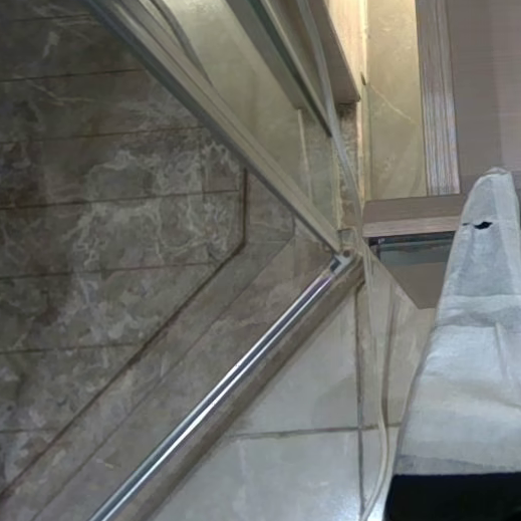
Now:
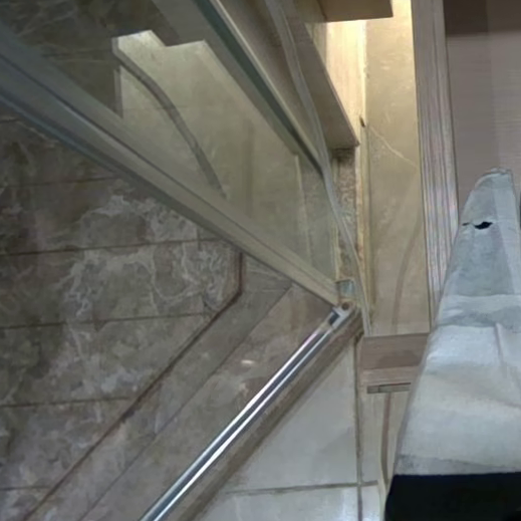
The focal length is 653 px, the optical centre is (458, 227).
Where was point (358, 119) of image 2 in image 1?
[360, 76]
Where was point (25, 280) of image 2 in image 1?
[34, 232]
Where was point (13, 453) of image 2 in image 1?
[23, 396]
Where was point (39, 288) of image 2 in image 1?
[48, 239]
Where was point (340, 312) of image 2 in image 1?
[342, 259]
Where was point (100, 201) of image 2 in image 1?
[107, 155]
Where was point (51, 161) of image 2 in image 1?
[59, 117]
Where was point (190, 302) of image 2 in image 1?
[195, 252]
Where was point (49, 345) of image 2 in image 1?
[57, 294]
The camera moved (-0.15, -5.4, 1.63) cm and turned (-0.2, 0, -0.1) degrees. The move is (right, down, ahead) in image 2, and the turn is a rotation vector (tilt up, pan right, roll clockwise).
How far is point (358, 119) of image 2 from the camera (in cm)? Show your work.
Match in image 1: (360, 76)
Lens distortion: small
Without the rotation = (360, 76) rotated by (0.2, 0, 0.1) degrees = (360, 73)
Parallax in y = 73 - 119 = -46 px
Pixels from centre = 73 - 227 = -154 px
Depth = (focal length * move down - pixels from centre * move ahead) / parallax = (653 * (-5.4) - (-154) * 1.63) / (-46) = (-3526.2 - (-251.02)) / (-46) = -3275.18 / (-46) = 71.2 cm
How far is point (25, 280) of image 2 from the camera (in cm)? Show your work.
Match in image 1: (34, 232)
Lens distortion: small
Without the rotation = (34, 232) rotated by (0.2, 0, 0.1) degrees = (34, 229)
Parallax in y = 229 - 280 = -51 px
Pixels from centre = 229 - 227 = 2 px
Depth = (focal length * move down - pixels from centre * move ahead) / parallax = (653 * (-5.4) - 2 * 1.63) / (-51) = (-3526.2 - 3.26) / (-51) = -3529.46 / (-51) = 69.2 cm
